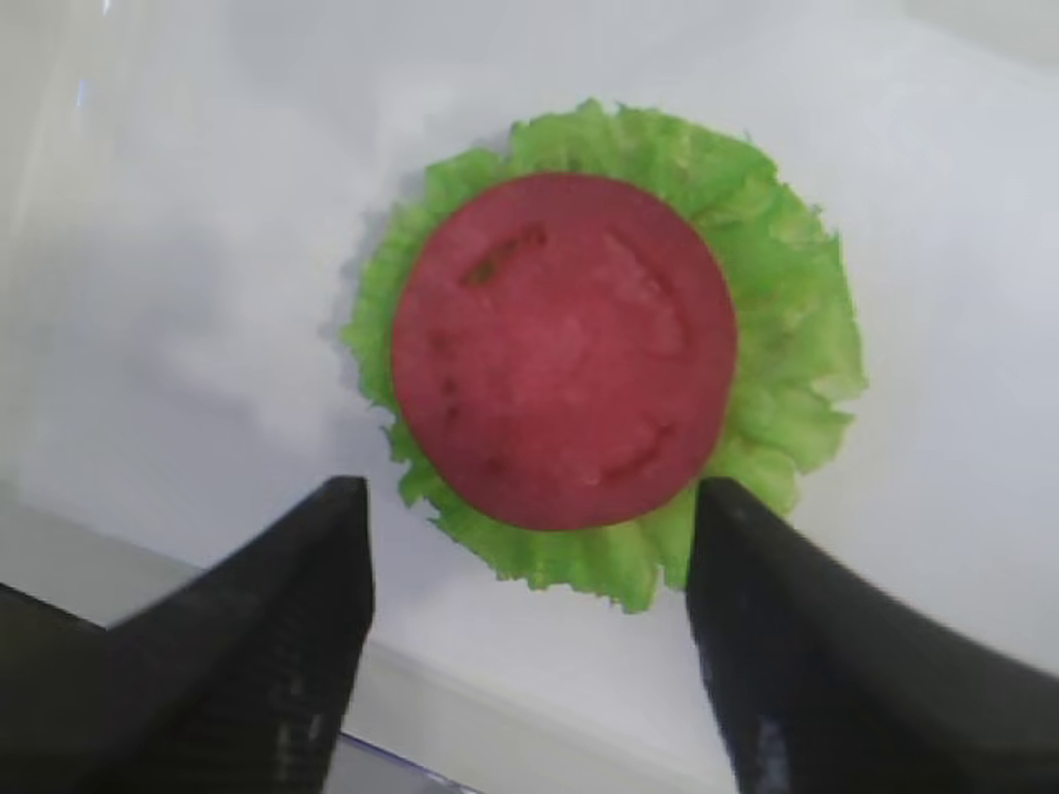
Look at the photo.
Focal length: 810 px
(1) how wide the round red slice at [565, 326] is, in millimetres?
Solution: 78 millimetres
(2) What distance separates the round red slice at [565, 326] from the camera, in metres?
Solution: 0.178 metres
